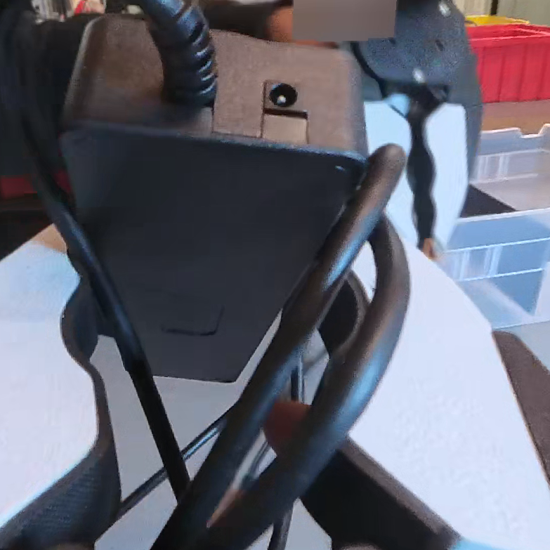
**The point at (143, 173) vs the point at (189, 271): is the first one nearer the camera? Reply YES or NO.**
YES

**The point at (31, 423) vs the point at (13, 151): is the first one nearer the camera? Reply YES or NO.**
YES

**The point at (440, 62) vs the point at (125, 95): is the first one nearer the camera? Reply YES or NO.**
NO

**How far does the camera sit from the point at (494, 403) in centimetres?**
8.3

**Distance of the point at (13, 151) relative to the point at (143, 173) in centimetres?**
44.9

